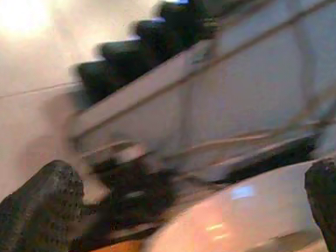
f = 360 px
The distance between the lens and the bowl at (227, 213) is 29.6 cm.
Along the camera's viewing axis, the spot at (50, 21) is 90.0 cm out.
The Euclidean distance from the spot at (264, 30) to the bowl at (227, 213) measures 31.9 cm.
